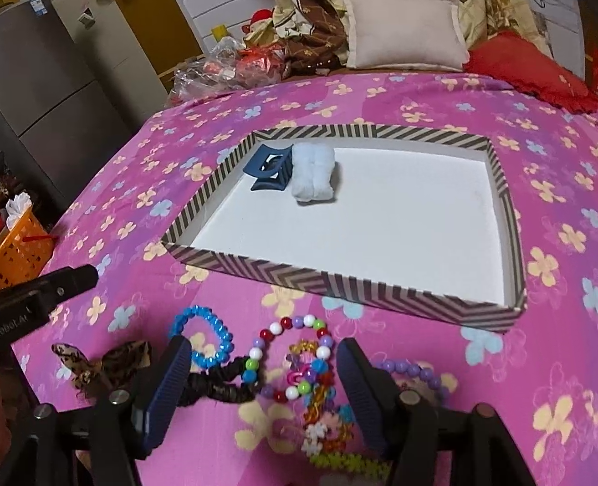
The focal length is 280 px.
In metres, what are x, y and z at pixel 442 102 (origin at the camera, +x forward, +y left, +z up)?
(0.414, -0.268, 0.257)

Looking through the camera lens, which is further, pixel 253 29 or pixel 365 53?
pixel 253 29

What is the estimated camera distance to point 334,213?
0.28 metres

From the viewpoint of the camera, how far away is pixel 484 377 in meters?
0.14

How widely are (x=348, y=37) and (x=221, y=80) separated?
47.8 centimetres

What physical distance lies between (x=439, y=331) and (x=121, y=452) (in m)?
0.20

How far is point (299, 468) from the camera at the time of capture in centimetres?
13.6

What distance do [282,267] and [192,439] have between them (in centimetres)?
15.1

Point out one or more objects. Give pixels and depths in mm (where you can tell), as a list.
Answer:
- pale blue fluffy scrunchie (314, 172): 286 mm
- blue bead bracelet (206, 334)
- grey fridge (42, 104)
- striped-rim tray (319, 279): 200 mm
- black scrunchie (219, 388): 165 mm
- orange basket (14, 249)

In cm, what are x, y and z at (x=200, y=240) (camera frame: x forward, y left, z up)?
(30.8, 11.4, 0.4)

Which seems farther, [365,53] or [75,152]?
[75,152]

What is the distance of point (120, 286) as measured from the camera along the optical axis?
0.30 meters

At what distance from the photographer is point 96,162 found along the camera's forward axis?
1.10 metres

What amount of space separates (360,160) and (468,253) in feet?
0.58

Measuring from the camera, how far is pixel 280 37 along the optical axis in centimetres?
80.4

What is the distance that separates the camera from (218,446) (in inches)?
6.10

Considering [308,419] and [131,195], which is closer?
[308,419]

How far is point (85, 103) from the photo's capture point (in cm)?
96.2
